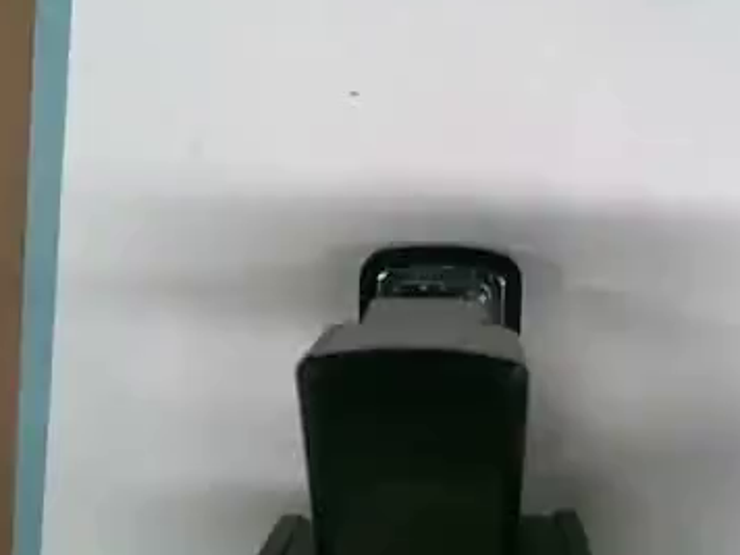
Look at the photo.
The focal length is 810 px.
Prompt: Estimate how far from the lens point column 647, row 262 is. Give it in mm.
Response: 191 mm

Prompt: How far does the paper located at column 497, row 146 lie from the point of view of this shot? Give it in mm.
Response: 193 mm

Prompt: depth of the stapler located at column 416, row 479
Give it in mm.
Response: 112 mm

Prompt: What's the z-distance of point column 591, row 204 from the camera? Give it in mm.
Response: 191 mm

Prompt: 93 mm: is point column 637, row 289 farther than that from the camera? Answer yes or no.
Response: yes

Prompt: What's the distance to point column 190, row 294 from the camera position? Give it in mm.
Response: 210 mm

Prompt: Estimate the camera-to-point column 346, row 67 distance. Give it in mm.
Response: 197 mm

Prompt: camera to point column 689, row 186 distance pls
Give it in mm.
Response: 187 mm

